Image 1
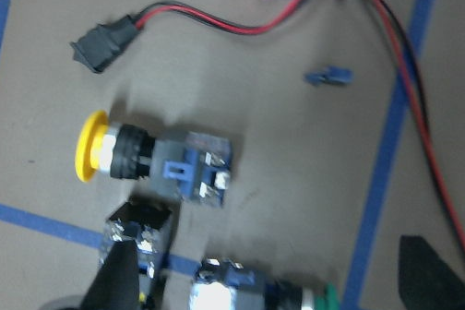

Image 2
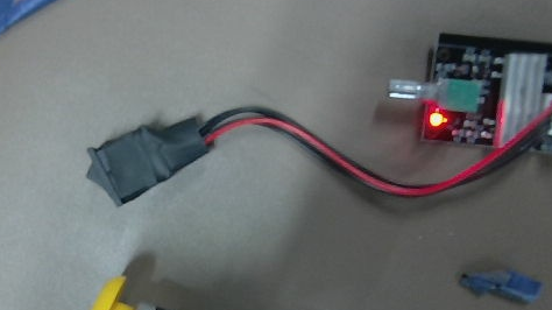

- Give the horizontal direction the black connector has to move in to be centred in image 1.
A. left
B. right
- B. right
